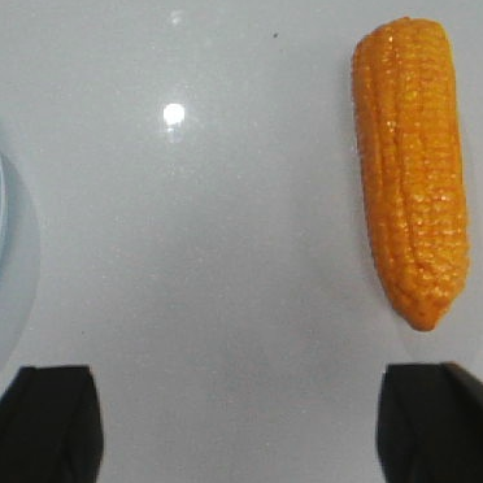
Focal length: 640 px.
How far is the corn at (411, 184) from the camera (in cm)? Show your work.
Real span ≈ 13.3 cm
Endpoints: (397, 20), (425, 330)
Apparent span = sqrt((425 - 397)^2 + (330 - 20)^2) = 311 px
Distance from the camera = focal length * real span / apparent span = 640 * 13.3 / 311 = 27.4 cm
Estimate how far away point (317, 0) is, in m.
0.34
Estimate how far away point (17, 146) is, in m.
0.33
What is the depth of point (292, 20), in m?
0.33
